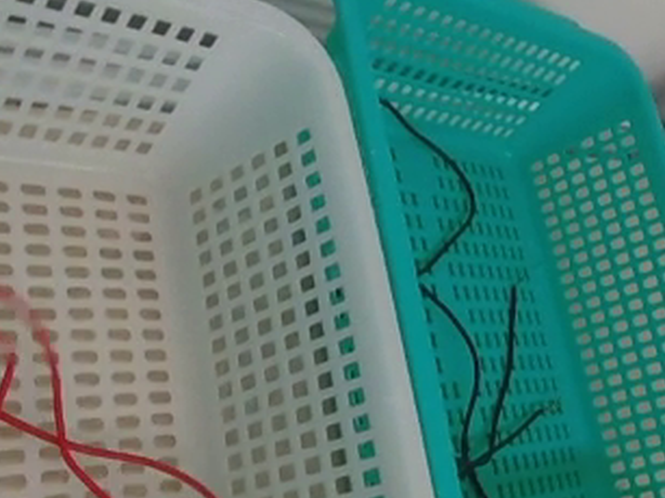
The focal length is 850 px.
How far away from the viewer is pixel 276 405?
0.358 m

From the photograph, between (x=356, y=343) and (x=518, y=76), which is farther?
(x=518, y=76)

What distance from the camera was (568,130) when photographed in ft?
1.885

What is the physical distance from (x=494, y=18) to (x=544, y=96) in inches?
3.86

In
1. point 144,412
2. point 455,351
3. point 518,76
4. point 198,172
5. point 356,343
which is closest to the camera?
point 356,343

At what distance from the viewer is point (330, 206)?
356 mm

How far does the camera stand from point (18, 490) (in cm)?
33.2

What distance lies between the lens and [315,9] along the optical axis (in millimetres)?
532

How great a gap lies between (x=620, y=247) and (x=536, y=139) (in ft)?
0.332

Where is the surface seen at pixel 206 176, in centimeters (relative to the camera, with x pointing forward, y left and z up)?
(40.1, 5.7, 3.4)

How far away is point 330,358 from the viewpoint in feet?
1.127

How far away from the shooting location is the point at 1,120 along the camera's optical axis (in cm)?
36.5

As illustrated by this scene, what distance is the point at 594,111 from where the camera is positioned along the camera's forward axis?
56.1 centimetres

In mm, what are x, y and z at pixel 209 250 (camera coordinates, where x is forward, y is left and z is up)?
(396, 55, 0)

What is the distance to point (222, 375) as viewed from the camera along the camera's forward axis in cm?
38.1

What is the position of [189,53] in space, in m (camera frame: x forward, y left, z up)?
(0.365, 0.060, 0.083)

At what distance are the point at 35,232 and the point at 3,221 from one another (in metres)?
0.013

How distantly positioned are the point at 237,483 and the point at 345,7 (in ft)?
0.722

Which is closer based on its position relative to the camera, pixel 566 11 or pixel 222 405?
pixel 222 405

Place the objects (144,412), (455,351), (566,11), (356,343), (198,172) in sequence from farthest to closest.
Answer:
(566,11) → (455,351) → (198,172) → (144,412) → (356,343)

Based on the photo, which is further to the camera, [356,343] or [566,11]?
[566,11]

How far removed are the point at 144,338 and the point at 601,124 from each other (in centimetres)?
34.2

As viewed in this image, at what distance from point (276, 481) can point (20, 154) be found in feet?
0.583
